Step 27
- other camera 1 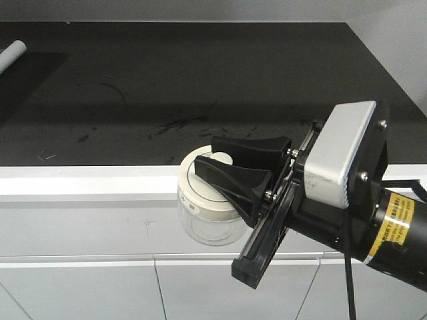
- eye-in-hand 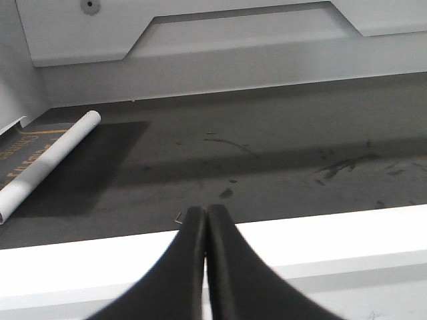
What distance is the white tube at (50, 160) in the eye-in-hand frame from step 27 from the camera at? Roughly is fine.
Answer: 56 centimetres
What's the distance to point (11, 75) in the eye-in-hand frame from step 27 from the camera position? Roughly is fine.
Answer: 83 centimetres
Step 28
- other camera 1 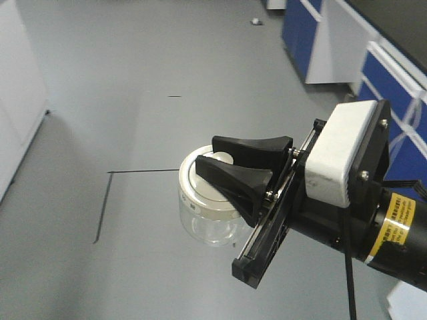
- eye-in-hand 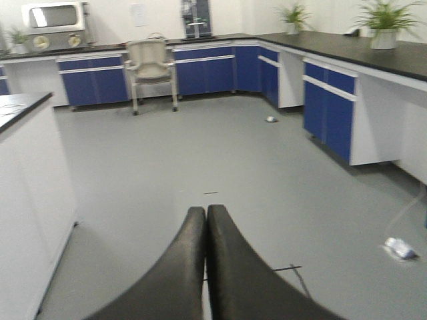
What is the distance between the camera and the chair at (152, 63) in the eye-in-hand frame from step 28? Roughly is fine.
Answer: 379 centimetres
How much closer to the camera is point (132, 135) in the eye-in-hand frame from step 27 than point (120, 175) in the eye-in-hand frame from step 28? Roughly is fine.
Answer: 175 centimetres
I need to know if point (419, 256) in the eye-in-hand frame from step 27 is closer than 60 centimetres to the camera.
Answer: Yep
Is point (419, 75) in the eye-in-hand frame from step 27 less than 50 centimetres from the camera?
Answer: Nope
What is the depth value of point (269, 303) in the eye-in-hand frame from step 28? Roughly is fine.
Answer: 6 centimetres
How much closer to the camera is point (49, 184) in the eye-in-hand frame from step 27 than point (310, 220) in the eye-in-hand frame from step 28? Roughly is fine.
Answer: 124 centimetres
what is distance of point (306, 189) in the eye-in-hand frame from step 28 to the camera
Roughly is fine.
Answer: 208 centimetres
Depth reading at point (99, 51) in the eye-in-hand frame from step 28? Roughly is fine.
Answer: 408 centimetres
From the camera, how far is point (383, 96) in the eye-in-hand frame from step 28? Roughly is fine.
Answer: 199 centimetres
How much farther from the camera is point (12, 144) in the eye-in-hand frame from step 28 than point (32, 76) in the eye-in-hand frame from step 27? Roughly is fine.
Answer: 30 centimetres
